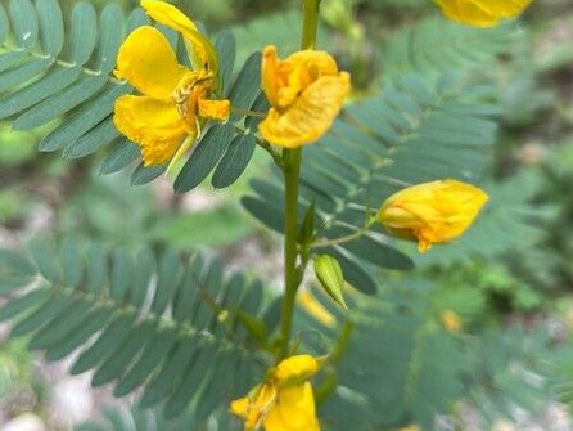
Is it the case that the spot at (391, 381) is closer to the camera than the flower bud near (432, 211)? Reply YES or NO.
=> NO
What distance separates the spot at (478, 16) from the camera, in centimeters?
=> roughly 17.4 cm
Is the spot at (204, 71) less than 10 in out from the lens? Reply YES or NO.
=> YES
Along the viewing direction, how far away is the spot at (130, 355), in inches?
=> roughly 9.2 in
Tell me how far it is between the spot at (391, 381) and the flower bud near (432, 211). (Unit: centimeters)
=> roughly 9.5 cm
